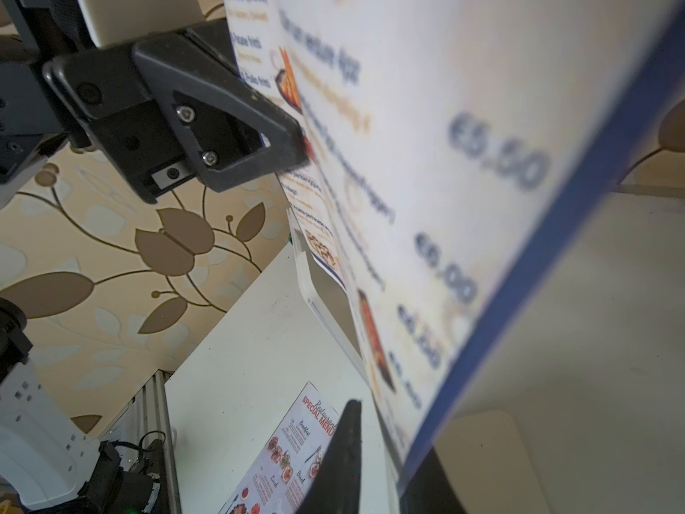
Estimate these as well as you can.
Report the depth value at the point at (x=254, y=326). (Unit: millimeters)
~668 millimeters
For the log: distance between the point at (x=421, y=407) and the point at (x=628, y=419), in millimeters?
~311 millimeters
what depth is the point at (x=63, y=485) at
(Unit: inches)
~17.0 inches
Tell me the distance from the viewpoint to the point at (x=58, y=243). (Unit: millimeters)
~640 millimeters
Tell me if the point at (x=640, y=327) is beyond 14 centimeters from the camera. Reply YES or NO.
YES
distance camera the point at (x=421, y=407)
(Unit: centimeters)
~6.3 centimeters
